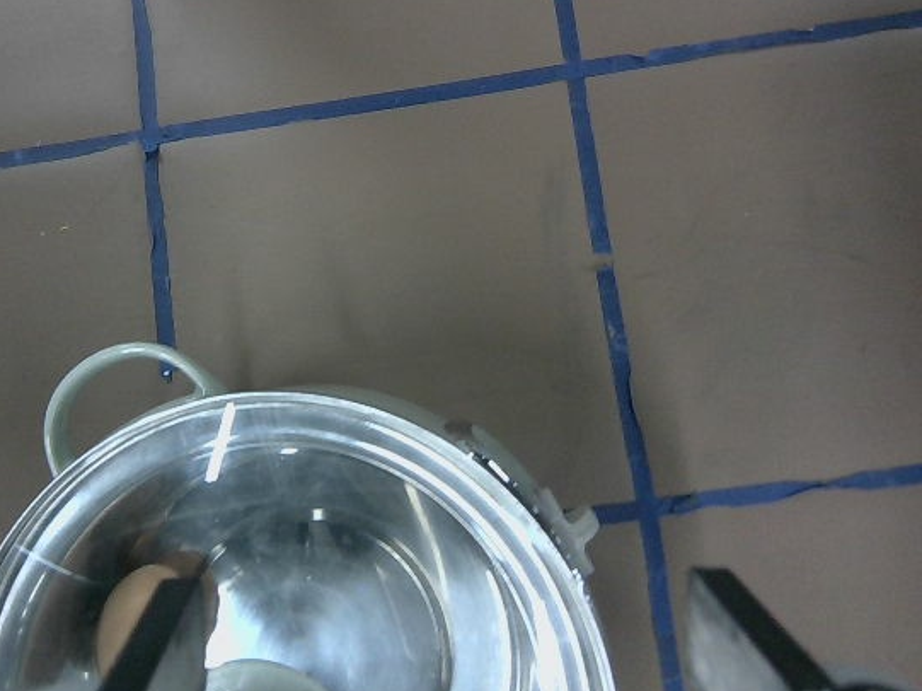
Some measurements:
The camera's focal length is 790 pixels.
<question>Work out how far left or right the small tan-brown oval egg is from the claw. (Unit: centimetres) Digits only. Positive means right.</question>
<answer>-12.3</answer>
<question>Report the distance the small tan-brown oval egg lies ahead of the fingertips along the gripper's heading. (Unit: centimetres) Digits only.</question>
<answer>17.3</answer>
